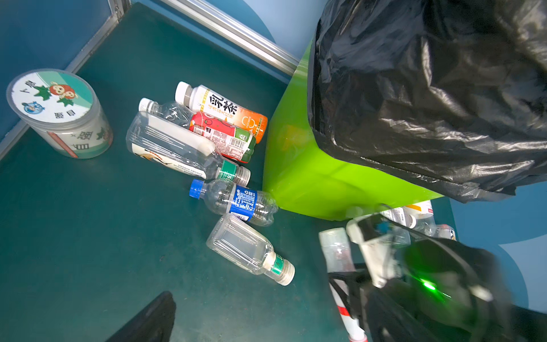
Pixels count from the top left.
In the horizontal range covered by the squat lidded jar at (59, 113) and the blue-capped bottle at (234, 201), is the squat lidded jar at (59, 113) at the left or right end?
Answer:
Left.
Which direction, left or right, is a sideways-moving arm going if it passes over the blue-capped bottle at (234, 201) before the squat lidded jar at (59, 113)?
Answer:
Left.
